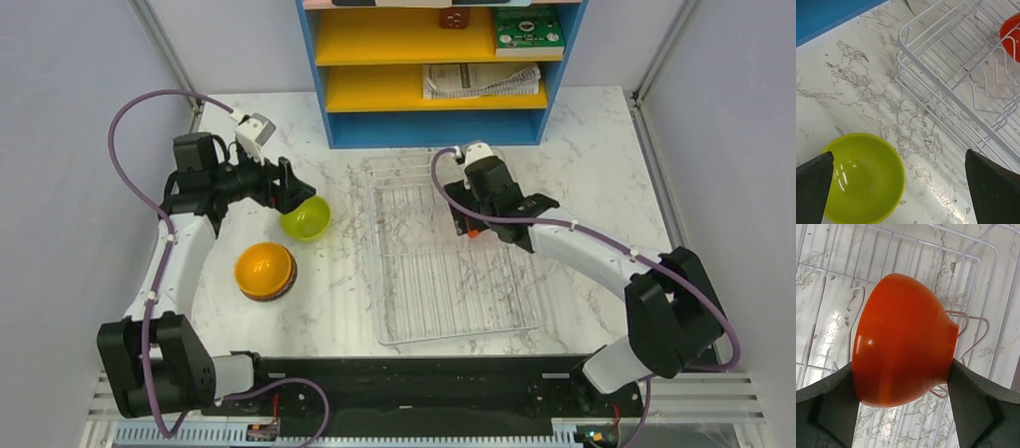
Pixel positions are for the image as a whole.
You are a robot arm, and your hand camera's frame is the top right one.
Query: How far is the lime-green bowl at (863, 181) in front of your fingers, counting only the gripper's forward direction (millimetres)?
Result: 65 mm
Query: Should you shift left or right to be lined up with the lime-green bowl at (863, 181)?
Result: Left
